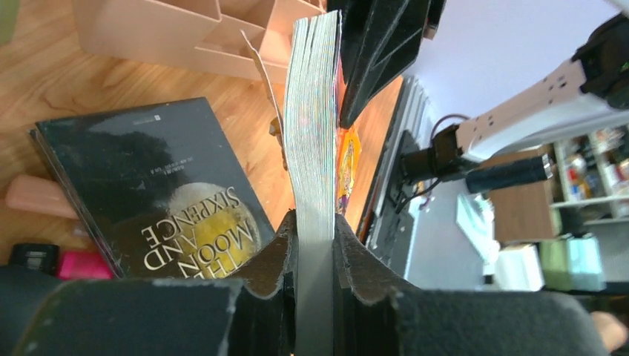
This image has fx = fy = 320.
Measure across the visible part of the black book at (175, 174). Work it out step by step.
Physical size ≈ 14.8 cm
Opposite edges: (85, 224), (229, 145)
Size in pixels = √((229 - 85)² + (224 - 145)²) = 164 px
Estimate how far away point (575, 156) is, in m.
3.98
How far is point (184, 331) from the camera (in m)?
0.03
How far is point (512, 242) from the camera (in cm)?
321.5
